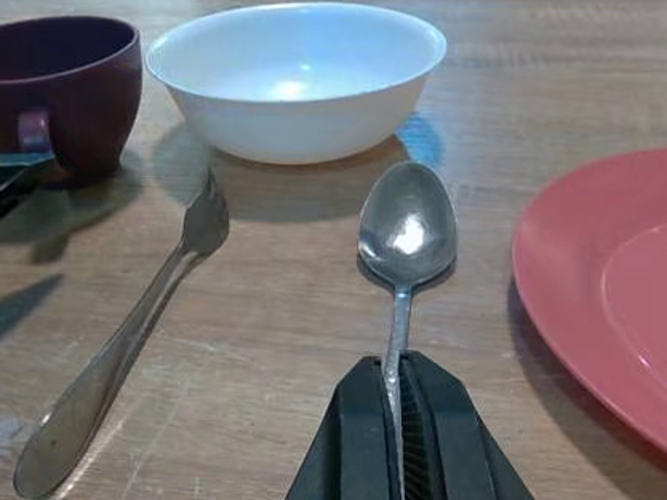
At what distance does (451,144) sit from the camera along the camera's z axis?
349 millimetres

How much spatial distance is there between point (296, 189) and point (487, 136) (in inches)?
4.40

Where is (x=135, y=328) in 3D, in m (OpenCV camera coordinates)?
(-0.072, 0.028, 0.232)

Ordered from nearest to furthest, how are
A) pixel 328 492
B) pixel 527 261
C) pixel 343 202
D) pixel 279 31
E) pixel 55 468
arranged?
pixel 328 492
pixel 55 468
pixel 527 261
pixel 343 202
pixel 279 31

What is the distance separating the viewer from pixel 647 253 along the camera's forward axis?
263mm

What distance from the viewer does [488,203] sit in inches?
11.73

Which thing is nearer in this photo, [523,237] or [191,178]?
[523,237]

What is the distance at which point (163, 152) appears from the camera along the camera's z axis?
0.352m

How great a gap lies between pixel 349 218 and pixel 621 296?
4.65 inches

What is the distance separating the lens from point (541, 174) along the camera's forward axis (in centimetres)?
32.3

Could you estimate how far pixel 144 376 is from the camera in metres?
0.219

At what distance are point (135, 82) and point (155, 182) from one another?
0.160ft

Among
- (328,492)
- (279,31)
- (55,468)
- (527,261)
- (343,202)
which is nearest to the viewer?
(328,492)

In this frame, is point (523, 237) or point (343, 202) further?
point (343, 202)

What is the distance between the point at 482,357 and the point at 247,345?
82 millimetres

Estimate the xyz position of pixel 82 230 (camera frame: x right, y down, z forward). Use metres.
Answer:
(-0.114, -0.009, 0.292)

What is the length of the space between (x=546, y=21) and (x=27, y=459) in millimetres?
490

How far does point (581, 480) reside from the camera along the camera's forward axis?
182 mm

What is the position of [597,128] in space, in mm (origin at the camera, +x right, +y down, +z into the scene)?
(145, -67, 364)

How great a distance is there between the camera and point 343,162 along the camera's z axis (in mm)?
339

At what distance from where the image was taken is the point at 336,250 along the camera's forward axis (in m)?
0.275

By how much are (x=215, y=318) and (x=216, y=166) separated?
0.121 metres
